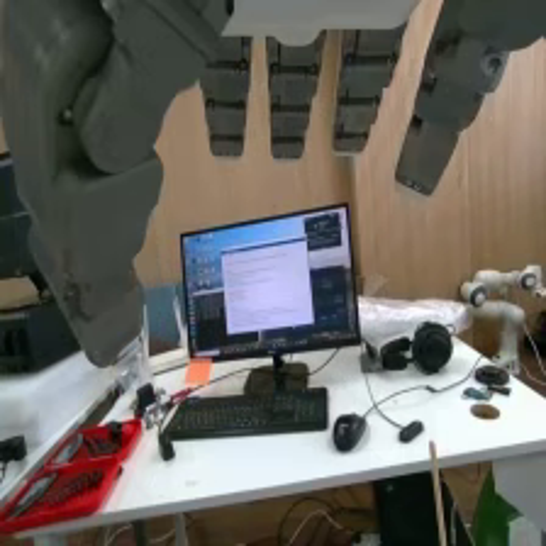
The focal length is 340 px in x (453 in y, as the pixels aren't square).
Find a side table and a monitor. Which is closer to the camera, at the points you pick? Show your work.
Side table: pixel (257, 469), depth ~ 72.2 cm
Monitor: pixel (271, 286), depth ~ 103.5 cm
Comparison: 72.2 < 103.5
Answer: side table
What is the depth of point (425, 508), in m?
0.95
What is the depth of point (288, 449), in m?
0.76
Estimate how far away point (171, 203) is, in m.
2.71
